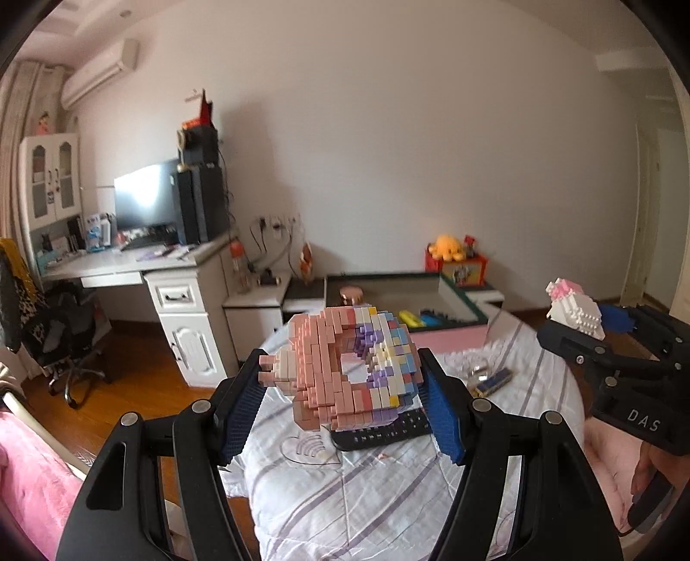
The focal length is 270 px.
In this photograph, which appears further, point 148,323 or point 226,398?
point 148,323

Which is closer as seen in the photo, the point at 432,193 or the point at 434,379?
the point at 434,379

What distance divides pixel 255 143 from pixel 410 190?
0.897 meters

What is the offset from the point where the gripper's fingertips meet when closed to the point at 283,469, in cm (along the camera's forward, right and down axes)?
(10.1, -5.9, 16.6)

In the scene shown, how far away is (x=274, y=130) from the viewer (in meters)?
1.238

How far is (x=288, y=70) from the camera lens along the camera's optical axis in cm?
110.6

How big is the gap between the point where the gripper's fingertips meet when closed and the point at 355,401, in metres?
0.050

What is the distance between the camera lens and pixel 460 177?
135.2 centimetres

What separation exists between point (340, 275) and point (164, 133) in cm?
153.5

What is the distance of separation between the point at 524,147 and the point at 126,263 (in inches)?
94.90

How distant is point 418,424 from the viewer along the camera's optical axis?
27.2cm

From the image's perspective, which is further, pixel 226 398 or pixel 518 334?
pixel 518 334

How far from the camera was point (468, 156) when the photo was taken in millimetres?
1305

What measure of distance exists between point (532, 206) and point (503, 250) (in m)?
0.397

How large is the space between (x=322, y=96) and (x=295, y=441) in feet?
4.929

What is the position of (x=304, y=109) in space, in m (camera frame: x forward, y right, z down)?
(1.201, -0.182, -0.936)

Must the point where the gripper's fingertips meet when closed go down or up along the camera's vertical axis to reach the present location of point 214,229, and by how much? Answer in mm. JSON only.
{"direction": "up", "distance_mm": 301}

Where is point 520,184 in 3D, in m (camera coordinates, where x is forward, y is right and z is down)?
(1.359, 1.199, -0.649)

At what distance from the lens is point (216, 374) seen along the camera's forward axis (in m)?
1.178

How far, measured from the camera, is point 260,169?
1.314m

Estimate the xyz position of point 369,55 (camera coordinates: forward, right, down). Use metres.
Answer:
(1.082, 0.177, -1.289)

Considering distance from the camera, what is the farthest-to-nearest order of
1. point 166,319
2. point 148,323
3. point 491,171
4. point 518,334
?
point 148,323, point 491,171, point 166,319, point 518,334

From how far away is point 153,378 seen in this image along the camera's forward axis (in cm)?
122.8

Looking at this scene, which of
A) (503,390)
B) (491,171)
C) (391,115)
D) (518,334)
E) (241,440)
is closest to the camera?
(241,440)

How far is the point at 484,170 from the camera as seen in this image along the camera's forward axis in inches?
52.49

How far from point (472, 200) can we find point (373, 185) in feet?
2.014

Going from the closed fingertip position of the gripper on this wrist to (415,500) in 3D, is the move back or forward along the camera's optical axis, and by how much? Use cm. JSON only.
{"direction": "forward", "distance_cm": 5.8}
